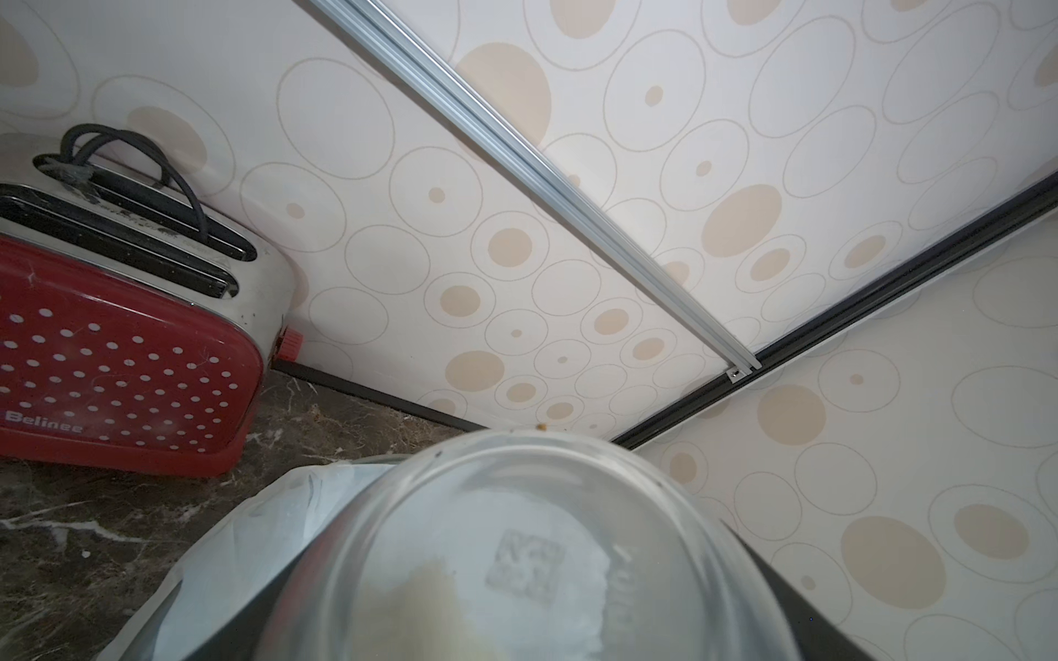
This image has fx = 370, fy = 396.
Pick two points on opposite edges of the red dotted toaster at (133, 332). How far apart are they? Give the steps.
Actual span ≈ 24.9 cm
Opposite edges: (118, 468), (150, 183)
Span in pixels = √((150 − 118)² + (468 − 183)²) = 287 px
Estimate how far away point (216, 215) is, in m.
0.374
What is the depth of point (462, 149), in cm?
39.6
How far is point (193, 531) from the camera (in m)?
0.366
